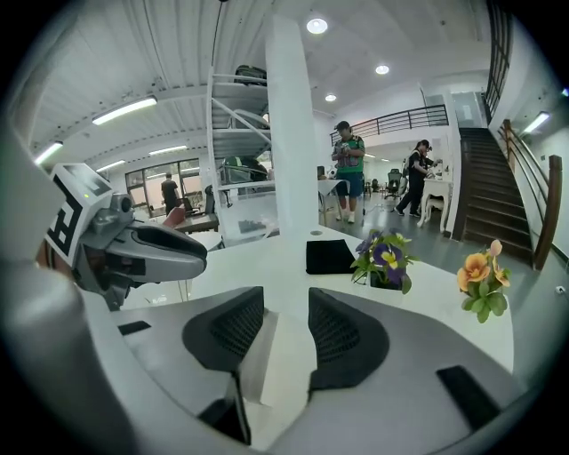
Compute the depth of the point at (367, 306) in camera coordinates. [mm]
approx. 62 mm
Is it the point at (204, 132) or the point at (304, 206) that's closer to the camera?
the point at (304, 206)
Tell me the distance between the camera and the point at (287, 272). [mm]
approx. 359 mm
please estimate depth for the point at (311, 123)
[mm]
approx. 795 mm
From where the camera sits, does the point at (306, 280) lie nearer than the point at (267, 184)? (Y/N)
Y
